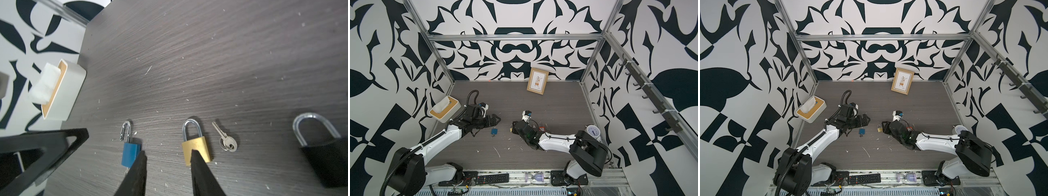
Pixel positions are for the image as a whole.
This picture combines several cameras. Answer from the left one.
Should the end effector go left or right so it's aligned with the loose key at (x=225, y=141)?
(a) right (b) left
(a)
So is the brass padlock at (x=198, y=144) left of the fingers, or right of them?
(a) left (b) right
(b)
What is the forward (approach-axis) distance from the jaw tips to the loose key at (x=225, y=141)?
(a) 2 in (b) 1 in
(a)
